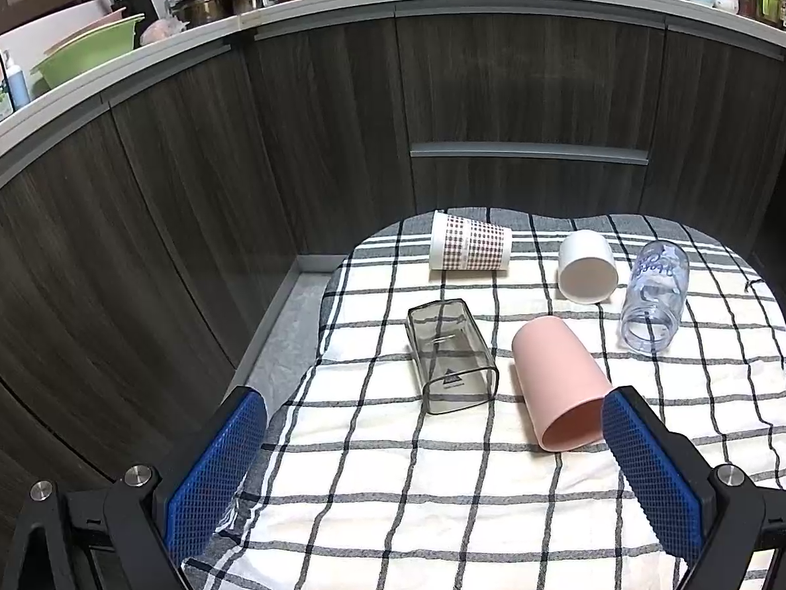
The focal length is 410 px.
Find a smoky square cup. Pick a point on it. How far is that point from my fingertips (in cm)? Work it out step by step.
Where the fingertips would meet: at (432, 380), depth ≈ 13.1 cm
Smoky square cup: at (452, 358), depth ≈ 33.6 cm
Forward = object depth - fingertip depth = 33.6 - 13.1 = 20.5 cm
Right of the fingertips ≈ 1.6 cm
Down from the fingertips ≈ 3.6 cm
Straight-line distance = √(forward² + right² + down²) = √(20.5² + 1.6² + 3.6²) = 20.9 cm
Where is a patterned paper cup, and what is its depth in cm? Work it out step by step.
Location: (470, 242)
Edges: (430, 240), (510, 249)
Apparent size = √((510 - 430)² + (249 - 240)²) = 81 px
Actual size ≈ 9.4 cm
Depth = focal length · actual size / apparent size = 410 · 9.4 / 81 = 47.6 cm
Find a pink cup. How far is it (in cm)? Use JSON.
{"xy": [557, 388], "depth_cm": 29.6}
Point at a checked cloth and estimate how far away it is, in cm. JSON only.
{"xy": [438, 520], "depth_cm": 27.6}
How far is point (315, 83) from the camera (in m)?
0.86
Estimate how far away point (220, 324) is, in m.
0.82
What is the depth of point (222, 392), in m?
0.82
